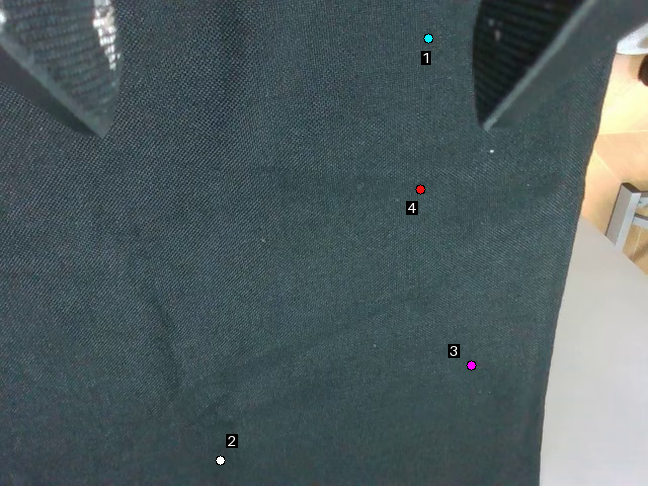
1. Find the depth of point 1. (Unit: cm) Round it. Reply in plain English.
Its depth is about 29 centimetres.
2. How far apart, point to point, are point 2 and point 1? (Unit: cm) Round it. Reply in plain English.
I get 36 centimetres.
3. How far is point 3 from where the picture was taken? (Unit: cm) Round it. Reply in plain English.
Estimated at 41 centimetres.
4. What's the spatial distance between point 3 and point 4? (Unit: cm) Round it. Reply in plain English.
Estimated: 17 centimetres.
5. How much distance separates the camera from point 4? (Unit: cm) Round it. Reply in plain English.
Somewhere near 34 centimetres.
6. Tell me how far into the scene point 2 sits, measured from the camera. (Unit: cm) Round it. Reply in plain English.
Point 2 sits about 43 centimetres away.
